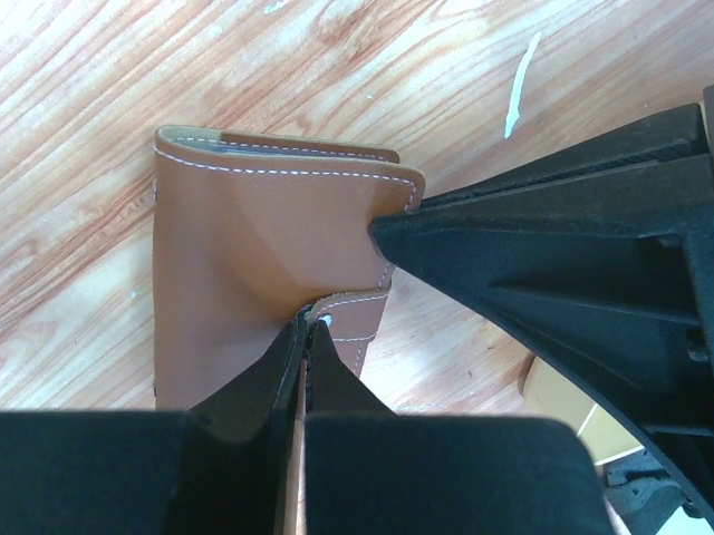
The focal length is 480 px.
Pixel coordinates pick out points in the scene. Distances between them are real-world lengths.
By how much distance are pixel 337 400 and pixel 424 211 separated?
0.069 meters

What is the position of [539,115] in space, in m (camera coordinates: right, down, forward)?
(0.063, -0.053, 0.171)

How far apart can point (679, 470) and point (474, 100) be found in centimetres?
11.7

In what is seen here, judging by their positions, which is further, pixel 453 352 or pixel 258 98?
pixel 453 352

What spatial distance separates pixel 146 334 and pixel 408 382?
127 mm

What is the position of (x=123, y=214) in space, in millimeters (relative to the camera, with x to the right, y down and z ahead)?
(-67, -15, 134)

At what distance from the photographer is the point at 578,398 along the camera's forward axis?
230mm

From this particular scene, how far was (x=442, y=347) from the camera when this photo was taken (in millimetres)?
229

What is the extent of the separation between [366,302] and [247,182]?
0.059m

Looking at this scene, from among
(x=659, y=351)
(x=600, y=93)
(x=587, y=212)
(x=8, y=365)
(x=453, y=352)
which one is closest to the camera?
(x=587, y=212)

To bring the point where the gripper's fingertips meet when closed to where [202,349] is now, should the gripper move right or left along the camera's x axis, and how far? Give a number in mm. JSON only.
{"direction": "left", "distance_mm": 30}

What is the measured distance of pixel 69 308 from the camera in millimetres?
144

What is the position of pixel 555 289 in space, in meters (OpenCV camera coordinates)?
(0.047, 0.005, 0.118)

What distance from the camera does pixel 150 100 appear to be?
0.120 m

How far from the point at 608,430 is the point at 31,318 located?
294mm

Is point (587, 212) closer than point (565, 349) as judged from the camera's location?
Yes

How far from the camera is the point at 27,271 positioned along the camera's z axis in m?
0.132

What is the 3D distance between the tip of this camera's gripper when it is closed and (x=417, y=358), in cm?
9.3

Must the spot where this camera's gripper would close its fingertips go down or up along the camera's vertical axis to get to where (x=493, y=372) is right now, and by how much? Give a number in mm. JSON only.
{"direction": "down", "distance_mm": 37}

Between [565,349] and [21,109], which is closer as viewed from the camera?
[21,109]

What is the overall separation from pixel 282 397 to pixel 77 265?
0.091 m

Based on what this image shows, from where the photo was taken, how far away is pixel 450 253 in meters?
0.132

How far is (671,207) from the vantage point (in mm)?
85

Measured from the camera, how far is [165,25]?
0.366ft

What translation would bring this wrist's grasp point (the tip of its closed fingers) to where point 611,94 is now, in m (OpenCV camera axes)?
(0.108, -0.081, 0.030)

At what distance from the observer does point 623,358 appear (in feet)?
0.408

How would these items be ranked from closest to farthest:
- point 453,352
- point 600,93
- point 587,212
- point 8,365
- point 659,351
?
point 587,212
point 659,351
point 8,365
point 600,93
point 453,352
